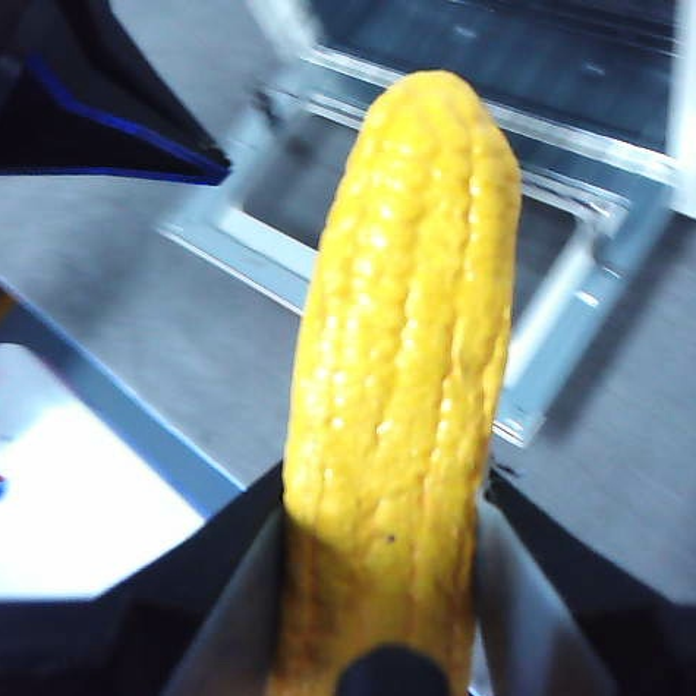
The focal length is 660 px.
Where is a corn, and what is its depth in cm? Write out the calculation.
Pixel: (399, 368)
Edge pixels: (292, 379), (495, 404)
Span in pixels = √((495 - 292)² + (404 - 379)²) = 205 px
True span ≈ 3.3 cm
Depth = focal length · true span / span in pixels = 660 · 3.3 / 205 = 10.6 cm
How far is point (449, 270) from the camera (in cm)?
10.4
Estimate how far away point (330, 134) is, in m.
0.509
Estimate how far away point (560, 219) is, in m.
0.419
